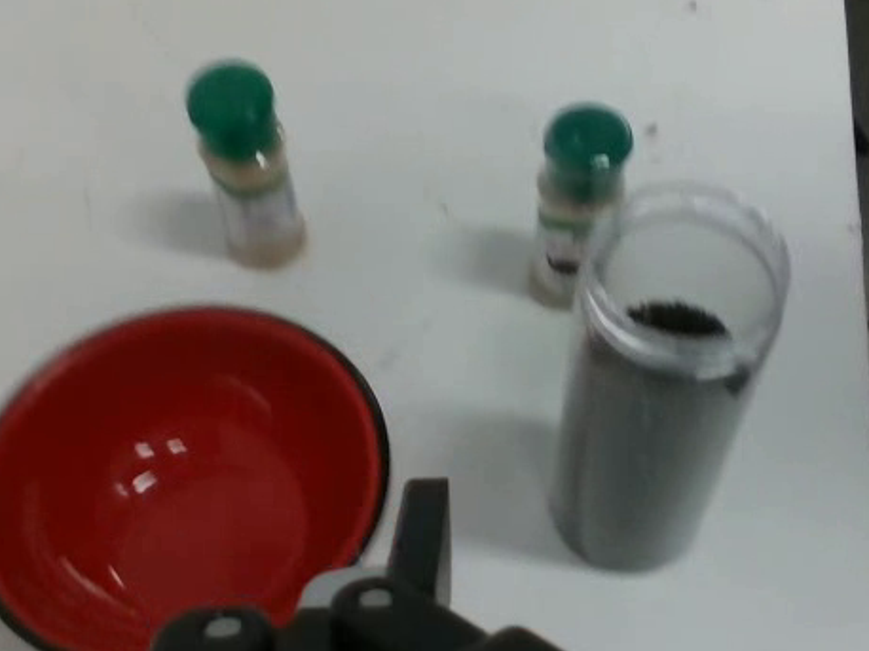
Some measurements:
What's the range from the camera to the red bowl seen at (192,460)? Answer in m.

0.489 meters

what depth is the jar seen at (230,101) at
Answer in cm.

47.3 centimeters

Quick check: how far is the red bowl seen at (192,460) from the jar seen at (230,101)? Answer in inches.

5.9 inches

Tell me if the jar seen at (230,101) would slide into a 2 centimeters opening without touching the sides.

no

